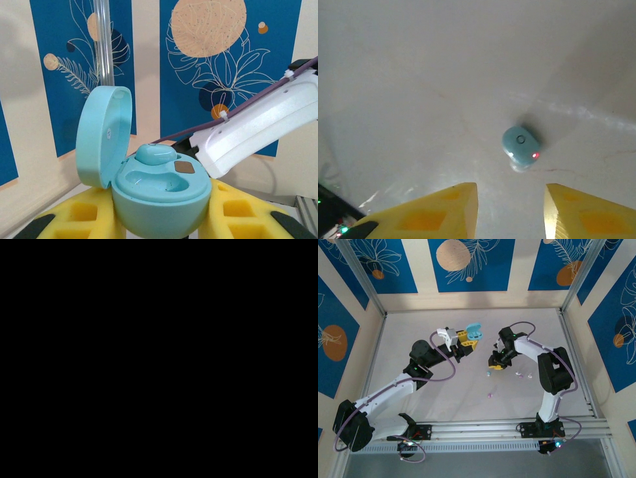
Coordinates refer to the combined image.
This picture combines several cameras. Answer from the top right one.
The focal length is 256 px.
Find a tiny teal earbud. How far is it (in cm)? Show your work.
Position in the image: (520, 146)
Edges: (511, 127), (531, 164)
Apparent span = sqrt((531 - 511)^2 + (164 - 127)^2) = 42 px
True span: about 2.1 cm
Distance = focal length * true span / apparent span = 256 * 2.1 / 42 = 12.8 cm
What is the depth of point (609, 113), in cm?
10.7
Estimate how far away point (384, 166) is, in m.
0.257
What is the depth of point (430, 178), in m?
0.217
